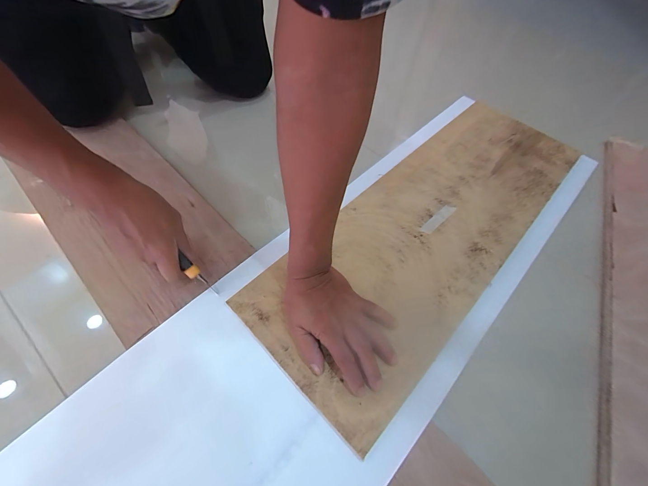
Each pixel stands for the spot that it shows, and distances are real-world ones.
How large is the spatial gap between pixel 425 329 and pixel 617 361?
25.9 centimetres

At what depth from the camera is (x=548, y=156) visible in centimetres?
59.6

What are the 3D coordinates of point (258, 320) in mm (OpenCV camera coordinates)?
(-86, 102, 378)

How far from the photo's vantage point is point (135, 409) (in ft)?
1.07

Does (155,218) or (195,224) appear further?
(195,224)

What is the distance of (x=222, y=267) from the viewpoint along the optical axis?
1.408ft

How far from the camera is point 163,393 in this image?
0.34 m

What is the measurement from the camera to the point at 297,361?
355 millimetres

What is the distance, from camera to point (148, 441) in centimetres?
31.5

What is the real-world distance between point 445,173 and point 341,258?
0.897ft

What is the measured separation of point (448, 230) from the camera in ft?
1.55

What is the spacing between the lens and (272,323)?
0.38 metres

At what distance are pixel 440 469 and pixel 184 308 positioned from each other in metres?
0.36

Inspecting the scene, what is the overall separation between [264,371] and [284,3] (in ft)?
1.20

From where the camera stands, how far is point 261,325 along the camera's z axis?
37.5 centimetres

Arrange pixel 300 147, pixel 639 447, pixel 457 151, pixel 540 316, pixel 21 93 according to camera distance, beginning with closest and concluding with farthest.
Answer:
pixel 300 147, pixel 21 93, pixel 639 447, pixel 540 316, pixel 457 151

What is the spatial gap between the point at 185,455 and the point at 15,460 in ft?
0.58

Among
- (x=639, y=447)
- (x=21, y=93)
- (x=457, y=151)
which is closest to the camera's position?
(x=21, y=93)

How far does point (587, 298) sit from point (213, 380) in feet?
1.81

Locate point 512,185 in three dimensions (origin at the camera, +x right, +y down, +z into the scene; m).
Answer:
(0.347, -0.106, 0.532)

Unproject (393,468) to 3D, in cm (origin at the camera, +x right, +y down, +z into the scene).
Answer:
(7.5, 24.4, 31.3)

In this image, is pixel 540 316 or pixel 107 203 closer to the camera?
pixel 107 203
